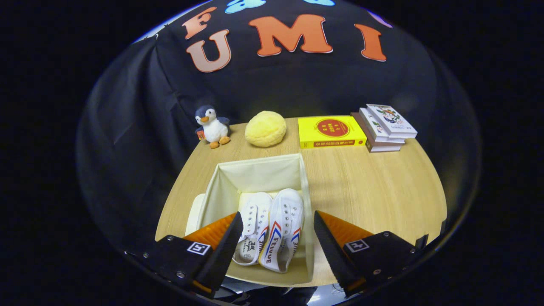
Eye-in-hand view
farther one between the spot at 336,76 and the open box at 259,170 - The spot at 336,76.
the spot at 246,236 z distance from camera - 266 millimeters.
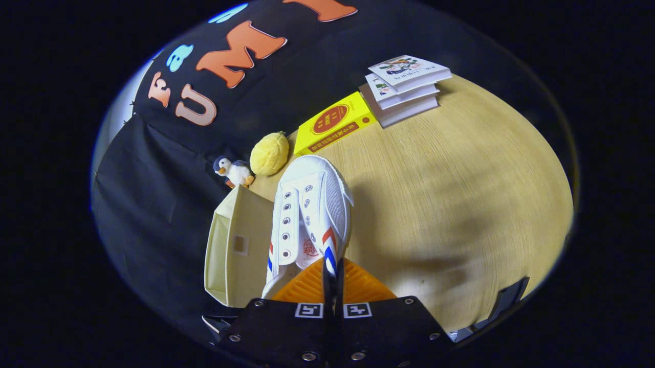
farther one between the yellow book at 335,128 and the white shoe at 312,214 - The yellow book.
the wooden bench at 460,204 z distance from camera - 188 millimeters.
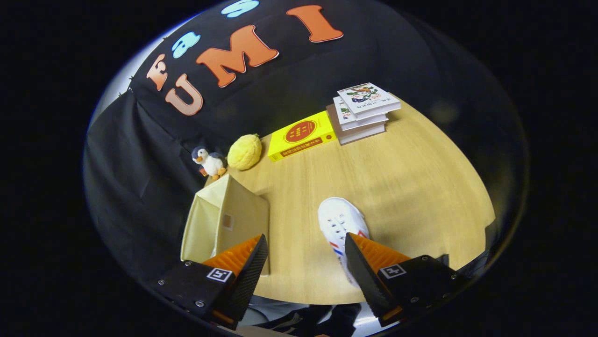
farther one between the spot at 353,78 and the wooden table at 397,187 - The spot at 353,78.
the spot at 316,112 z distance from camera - 752 millimeters.
